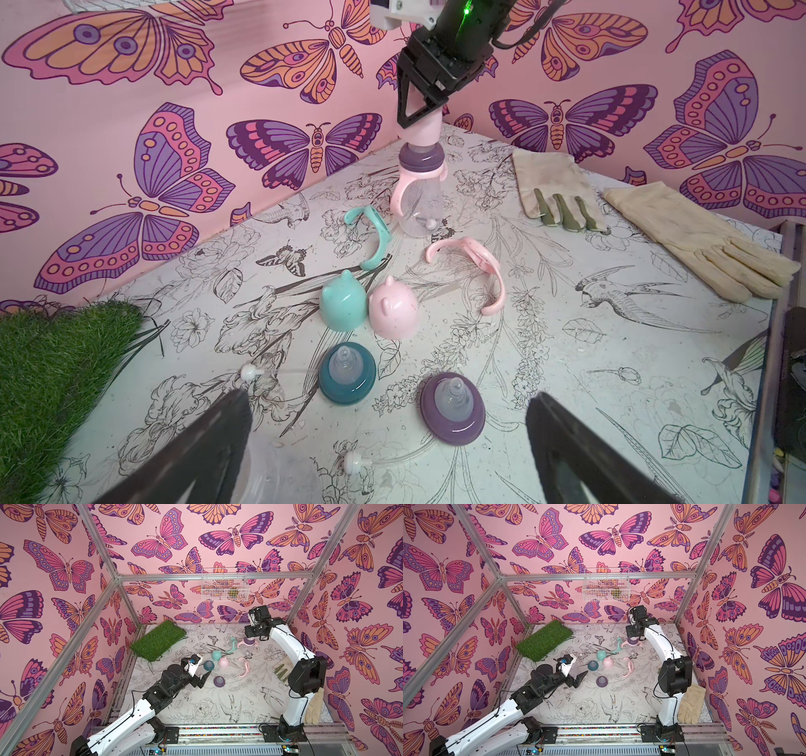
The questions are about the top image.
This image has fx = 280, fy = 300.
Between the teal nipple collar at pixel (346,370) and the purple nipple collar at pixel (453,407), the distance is 5 in.
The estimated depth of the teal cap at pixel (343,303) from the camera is 14 in.
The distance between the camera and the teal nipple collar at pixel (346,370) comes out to 12 in.
